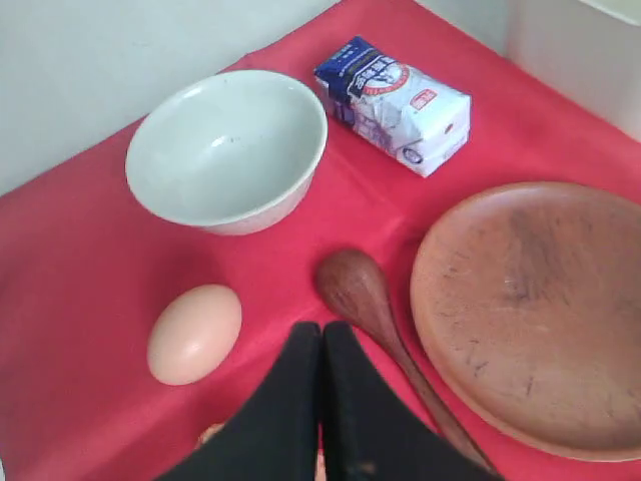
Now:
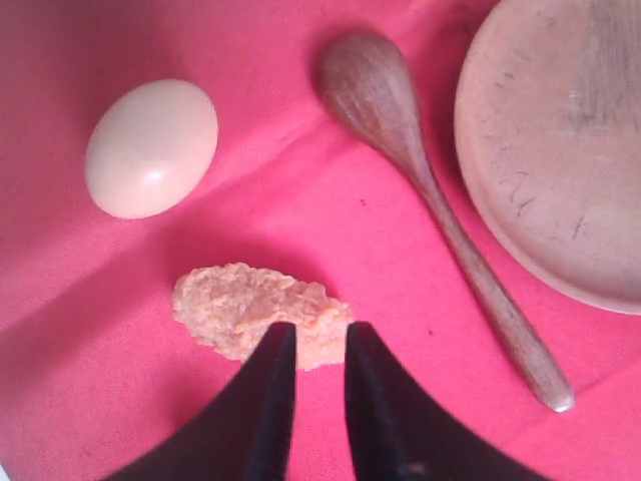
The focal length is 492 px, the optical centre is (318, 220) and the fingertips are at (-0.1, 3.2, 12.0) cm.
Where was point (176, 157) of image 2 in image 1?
[210, 335]
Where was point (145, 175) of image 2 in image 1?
[187, 349]
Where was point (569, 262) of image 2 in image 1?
[527, 415]
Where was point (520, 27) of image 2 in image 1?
[458, 237]
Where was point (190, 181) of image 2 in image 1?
[219, 354]
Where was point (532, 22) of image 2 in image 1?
[467, 233]
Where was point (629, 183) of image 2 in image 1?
[570, 347]
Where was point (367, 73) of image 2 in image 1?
[346, 273]
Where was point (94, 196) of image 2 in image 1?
[151, 368]
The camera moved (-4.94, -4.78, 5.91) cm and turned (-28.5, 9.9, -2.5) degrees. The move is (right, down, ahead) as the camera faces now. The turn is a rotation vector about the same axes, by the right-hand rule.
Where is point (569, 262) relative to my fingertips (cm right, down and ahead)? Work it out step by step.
Match in image 1: (527, 415)
Lens distortion: small
Corrected for the turn = (527, 415) rotated by (28.5, -9.9, 2.5) degrees = (419, 163)
Parallax in x = 419 − 569 = -150 px
Pixels from centre = 419 − 318 = 101 px
Depth = (focal length × move right − pixels from centre × move ahead) / parallax = (492 × (-4.94) − 101 × 5.91) / (-150) = (-2430.48 − 596.91) / (-150) = -3027.39 / (-150) = 20.2 cm
Right of the camera = (x − centre x) × depth / focal length = (569 − 318) × 20.2 / 492 = 10.3 cm
Down from the camera = (y − centre y) × depth / focal length = (262 − 220) × 20.2 / 492 = 1.7 cm
Offset = (right, down, depth) − fingertips = (10.3, 1.7, 20.2) − (-0.1, 3.2, 12.0) = (10.4, -1.5, 8.2) cm
Would the fingertips close on that exact spot? no
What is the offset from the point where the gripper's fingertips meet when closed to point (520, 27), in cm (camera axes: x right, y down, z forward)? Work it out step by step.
Match in image 1: (458, 237)
Lens distortion: small
Corrected for the turn = (458, 237) rotated by (28.5, -9.9, 2.5) degrees = (383, -17)
Parallax in x = 383 − 520 = -137 px
Pixels from centre = 383 − 318 = 65 px
Depth = (focal length × move right − pixels from centre × move ahead) / parallax = (492 × (-4.94) − 65 × 5.91) / (-137) = (-2430.48 − 384.15) / (-137) = -2814.63 / (-137) = 20.5 cm
Right of the camera = (x − centre x) × depth / focal length = (520 − 318) × 20.5 / 492 = 8.4 cm
Down from the camera = (y − centre y) × depth / focal length = (27 − 220) × 20.5 / 492 = -8.0 cm
Offset = (right, down, depth) − fingertips = (8.4, -8.0, 20.5) − (-0.1, 3.2, 12.0) = (8.5, -11.2, 8.5) cm
Would the fingertips close on that exact spot? no
